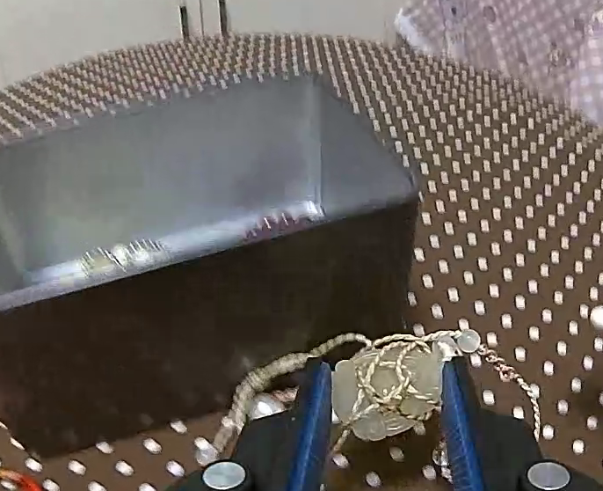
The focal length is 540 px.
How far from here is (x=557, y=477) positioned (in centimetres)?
7.1

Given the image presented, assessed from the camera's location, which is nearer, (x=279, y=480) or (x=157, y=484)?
(x=279, y=480)

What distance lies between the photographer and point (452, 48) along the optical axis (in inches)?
40.24

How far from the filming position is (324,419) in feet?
0.332

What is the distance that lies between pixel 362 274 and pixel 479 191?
130 mm

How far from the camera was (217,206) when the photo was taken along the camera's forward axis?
236 millimetres

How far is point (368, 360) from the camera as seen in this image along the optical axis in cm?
13.0

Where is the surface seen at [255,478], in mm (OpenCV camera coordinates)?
(-8, 36, 80)

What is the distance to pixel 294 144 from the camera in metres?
0.229

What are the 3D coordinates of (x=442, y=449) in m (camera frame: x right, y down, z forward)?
(0.042, 0.064, 0.156)

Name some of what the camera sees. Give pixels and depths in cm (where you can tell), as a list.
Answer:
- pale translucent pendant (384, 399): 12.4 cm
- table (560, 223): 23.8 cm
- braided cord necklace (269, 377)

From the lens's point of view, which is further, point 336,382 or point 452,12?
point 452,12

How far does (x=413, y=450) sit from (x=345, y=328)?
44 mm

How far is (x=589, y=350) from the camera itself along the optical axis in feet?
0.596

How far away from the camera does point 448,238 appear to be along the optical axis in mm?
233

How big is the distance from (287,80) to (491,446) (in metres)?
0.166

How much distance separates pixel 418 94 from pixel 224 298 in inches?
9.99
